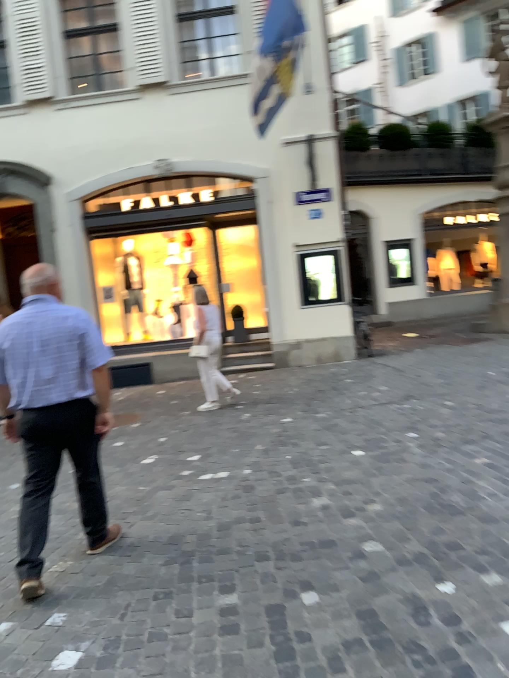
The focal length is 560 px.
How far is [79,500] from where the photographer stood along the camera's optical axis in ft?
10.6

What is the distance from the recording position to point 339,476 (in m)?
3.92

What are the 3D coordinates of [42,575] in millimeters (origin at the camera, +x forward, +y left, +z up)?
(3021, 1129, -1303)

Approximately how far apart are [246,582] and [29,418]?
1.36 metres

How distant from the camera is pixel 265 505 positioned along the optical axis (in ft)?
11.8

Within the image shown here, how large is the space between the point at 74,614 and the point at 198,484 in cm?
165

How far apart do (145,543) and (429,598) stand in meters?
1.65

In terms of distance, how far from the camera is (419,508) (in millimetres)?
3223

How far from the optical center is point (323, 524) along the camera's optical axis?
126 inches

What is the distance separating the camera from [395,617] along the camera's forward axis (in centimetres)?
226

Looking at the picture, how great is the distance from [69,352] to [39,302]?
1.07ft

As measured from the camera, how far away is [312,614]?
2352 mm

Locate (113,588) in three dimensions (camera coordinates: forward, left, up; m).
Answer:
(2.80, 0.69, -1.27)

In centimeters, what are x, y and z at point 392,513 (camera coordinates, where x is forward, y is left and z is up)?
(320, -79, -103)

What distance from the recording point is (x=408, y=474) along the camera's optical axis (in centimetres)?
379

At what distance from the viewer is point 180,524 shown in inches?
137
